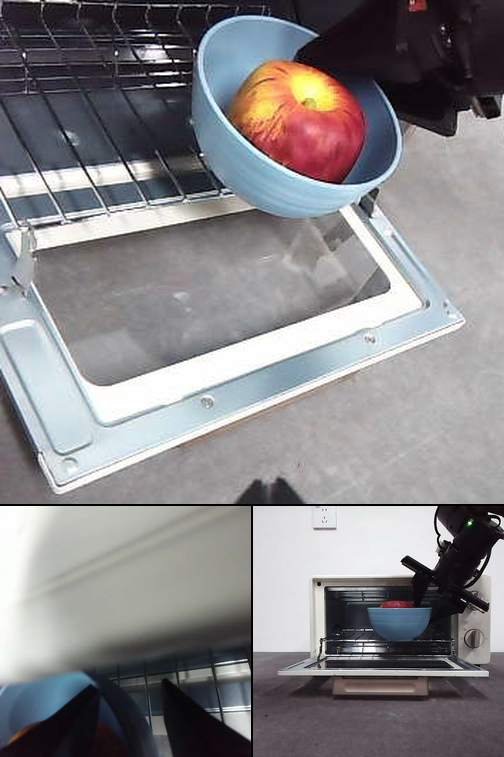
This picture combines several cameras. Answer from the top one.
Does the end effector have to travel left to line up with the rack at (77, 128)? Yep
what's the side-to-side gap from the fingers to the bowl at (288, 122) 0.9 cm to the right
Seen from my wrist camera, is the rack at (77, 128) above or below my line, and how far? 5.4 cm up
